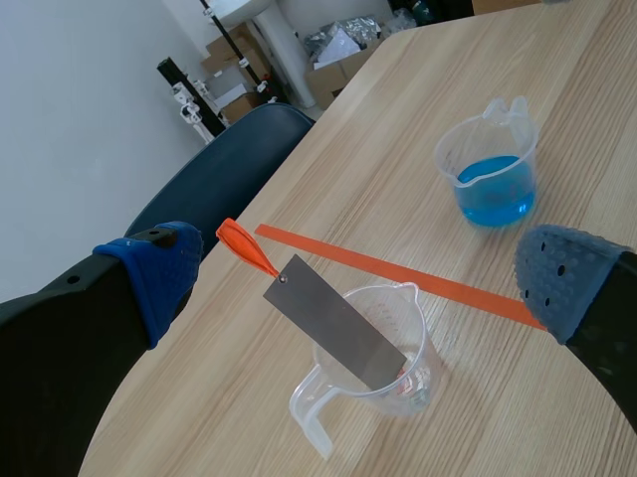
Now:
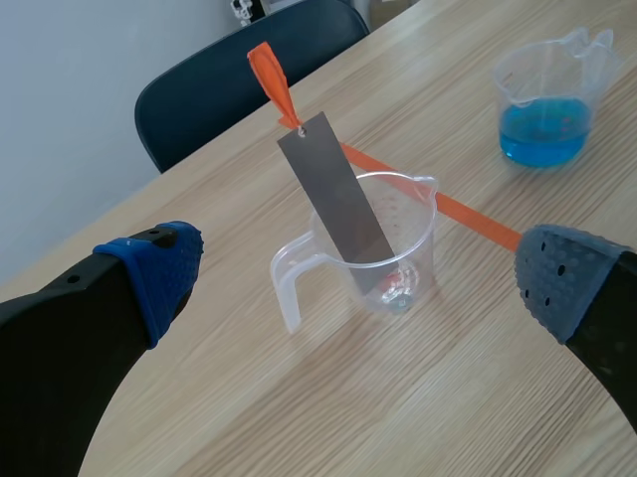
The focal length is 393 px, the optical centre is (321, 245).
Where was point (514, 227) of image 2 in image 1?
[499, 291]
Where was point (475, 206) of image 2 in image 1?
[458, 278]
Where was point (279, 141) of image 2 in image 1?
[264, 295]
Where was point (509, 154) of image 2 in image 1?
[472, 219]
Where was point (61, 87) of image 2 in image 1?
[44, 240]
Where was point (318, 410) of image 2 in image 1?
out of view
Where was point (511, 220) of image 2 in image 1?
[495, 285]
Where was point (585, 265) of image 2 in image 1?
on the gripper
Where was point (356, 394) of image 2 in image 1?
out of view
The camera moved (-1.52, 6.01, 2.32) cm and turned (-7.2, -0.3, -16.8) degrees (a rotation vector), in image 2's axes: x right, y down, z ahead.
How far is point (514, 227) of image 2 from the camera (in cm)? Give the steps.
Same point in image 1: (499, 291)
Lens distortion: small
Without the rotation = (499, 291) rotated by (7.2, 0.3, 16.8) degrees = (485, 291)
Shift in y = 291 - 227 = 64 px
Pixels from centre = 291 - 245 = 46 px
Depth = (focal length * move down - pixels from centre * move ahead) / shift = (393 * 6.01 - 46 * 2.32) / 64 = (2361.93 - 106.72) / 64 = 2255.21 / 64 = 35.2 cm
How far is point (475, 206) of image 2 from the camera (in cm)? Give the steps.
Same point in image 1: (458, 278)
Lens distortion: small
Without the rotation = (458, 278) rotated by (7.2, 0.3, 16.8) degrees = (451, 267)
Shift in y = 267 - 206 = 61 px
Pixels from centre = 267 - 245 = 22 px
Depth = (focal length * move down - pixels from centre * move ahead) / shift = (393 * 6.01 - 22 * 2.32) / 61 = (2361.93 - 51.04) / 61 = 2310.89 / 61 = 37.9 cm
